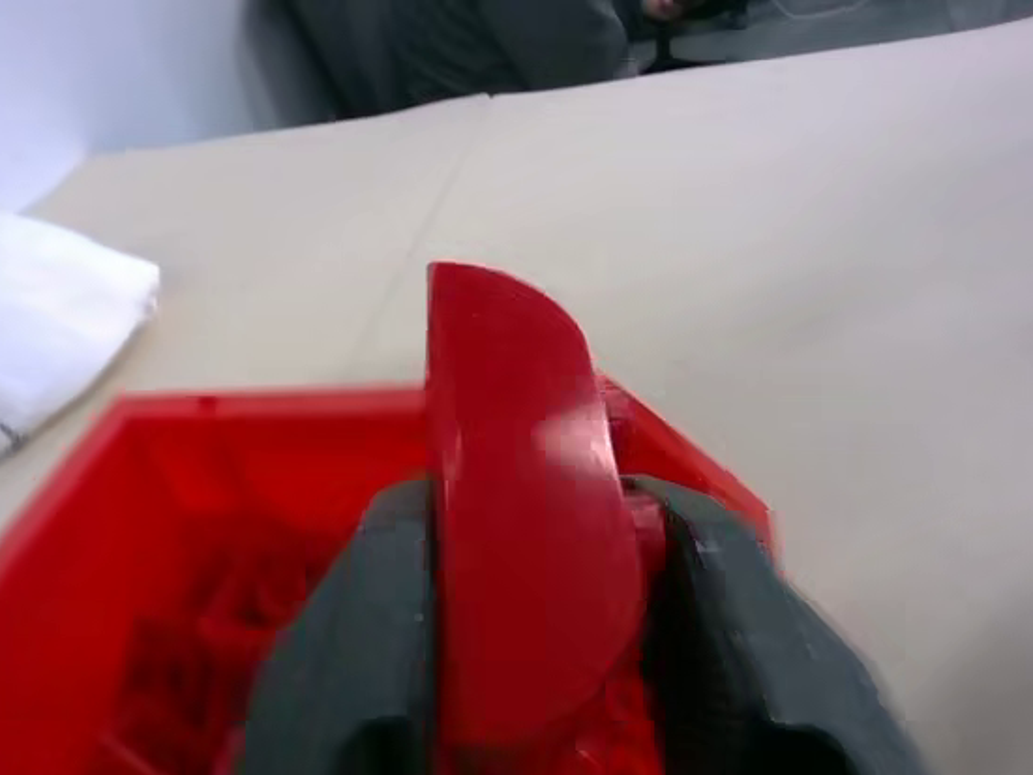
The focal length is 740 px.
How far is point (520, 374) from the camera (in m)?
0.09
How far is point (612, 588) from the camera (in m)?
0.07
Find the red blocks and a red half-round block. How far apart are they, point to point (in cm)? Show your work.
Red blocks: pixel (169, 697), depth ≈ 20.6 cm
Red half-round block: pixel (512, 526), depth ≈ 7.0 cm
Gap across the image ≈ 10.9 cm
Depth gap = 20.6 - 7.0 = 13.6 cm
Straight-line distance = √(gap across the image² + depth gap²) = √(10.9² + 13.6²) = 17.4 cm
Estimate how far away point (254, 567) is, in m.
0.22
